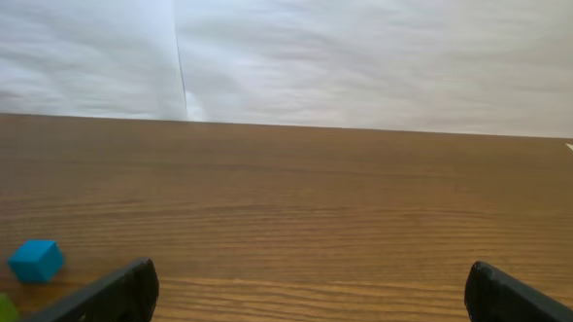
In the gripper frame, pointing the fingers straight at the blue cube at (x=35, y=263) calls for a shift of 25 centimetres to the left and 13 centimetres down.
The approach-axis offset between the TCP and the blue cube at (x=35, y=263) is 14 centimetres.
